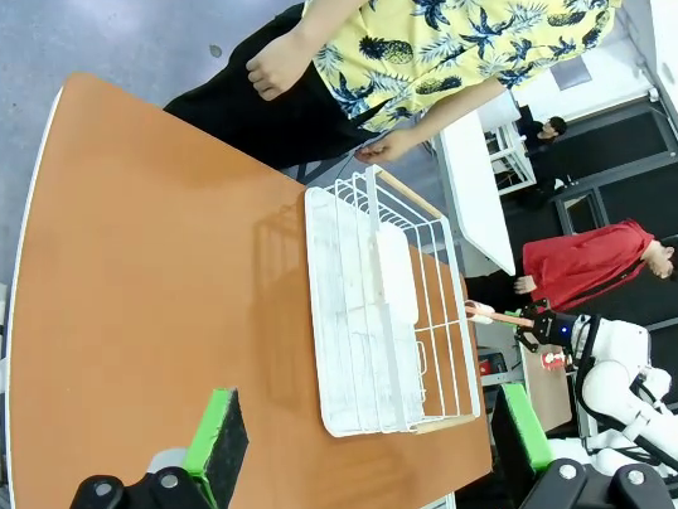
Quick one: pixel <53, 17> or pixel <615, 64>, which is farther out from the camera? Pixel <615, 64>.
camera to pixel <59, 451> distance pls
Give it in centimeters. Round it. Approximately 34 centimeters.
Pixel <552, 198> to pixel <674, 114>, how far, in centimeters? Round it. Approximately 150 centimeters.
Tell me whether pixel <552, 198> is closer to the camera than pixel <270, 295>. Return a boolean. False
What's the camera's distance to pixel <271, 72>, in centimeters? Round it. Approximately 63 centimeters.
